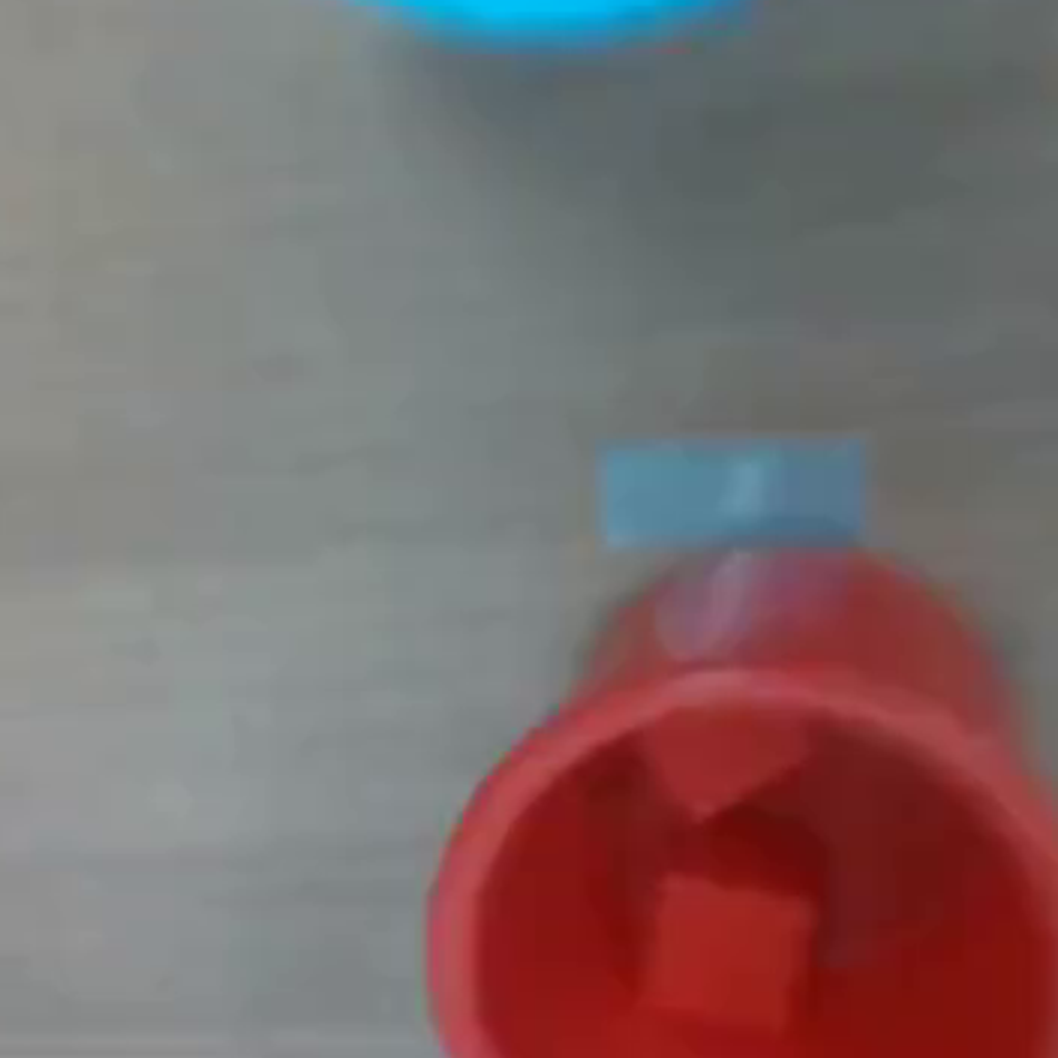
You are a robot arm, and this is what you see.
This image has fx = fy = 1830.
depth of the small light-blue scrap at (671, 491)
Tell me briefly. Answer: Roughly 12 in.
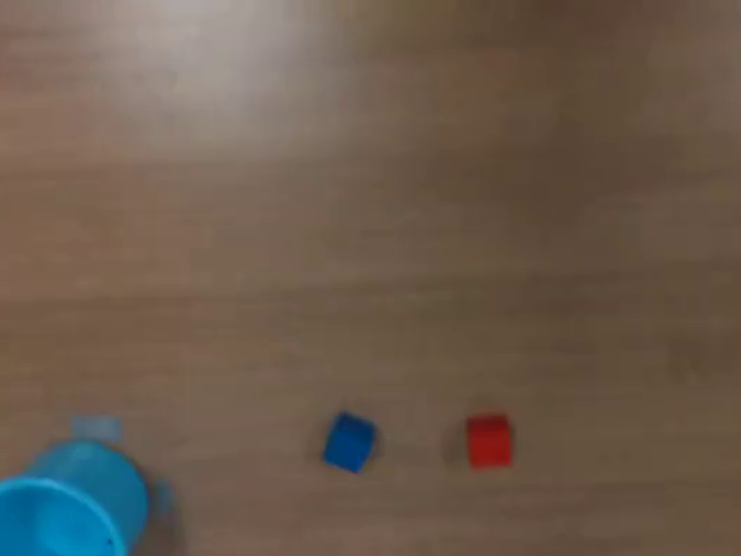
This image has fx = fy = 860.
depth of the blue cube at (349, 448)
Tell me briefly. Answer: Roughly 21 in.
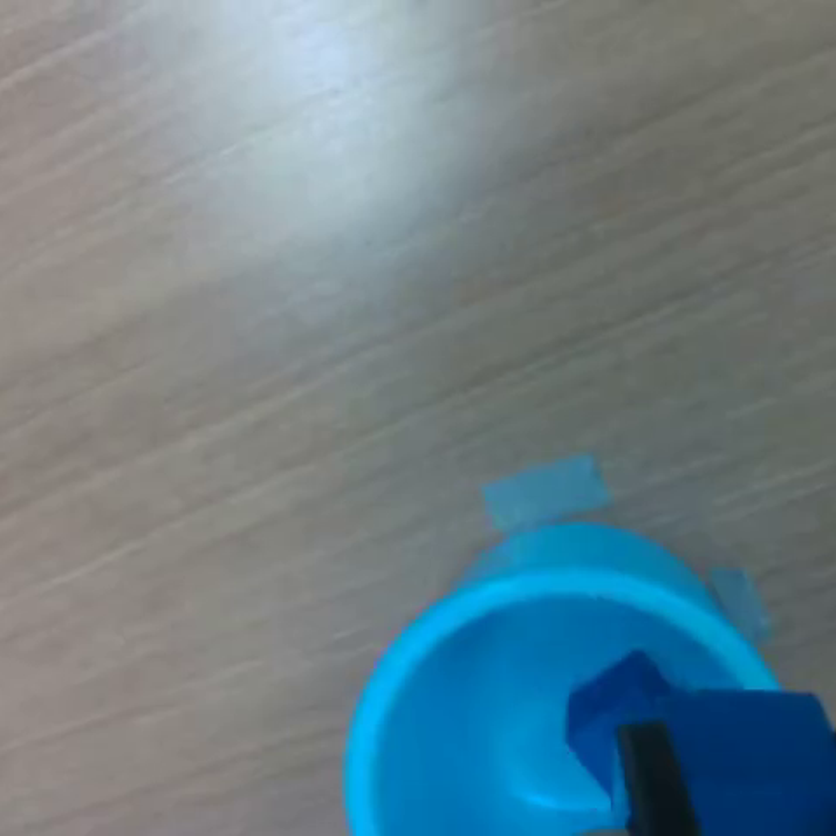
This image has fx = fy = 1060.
depth of the small light-blue scrap at (554, 491)
Tell me briefly. Answer: Roughly 12 in.
